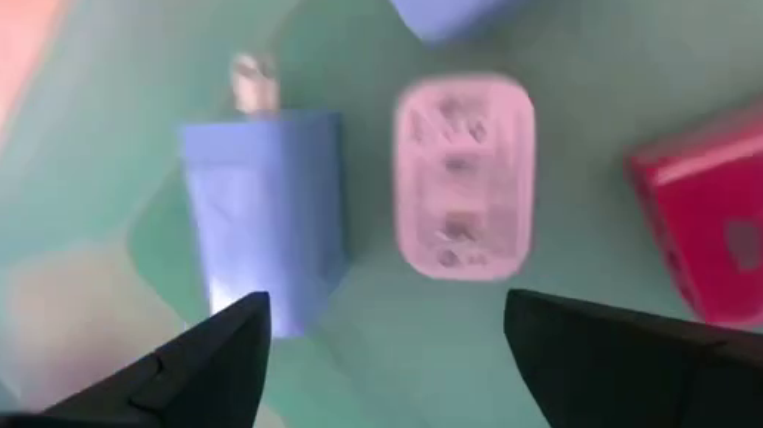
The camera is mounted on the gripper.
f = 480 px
[request] If the pink block near (464, 197) should be pushed toward the lilac-blue block near (266, 226), do the fingers go on its right or left side in the camera image?
[reply] Right
[request] Which way does the lilac-blue block near (266, 226) slide in the picture if it's pulled away from the red block near (734, 226), right or left?
[reply] Left
[request] To put the pink block near (464, 197) on the opposite side of the red block near (734, 226) in the camera's view, should it be moved right or left?
[reply] Right
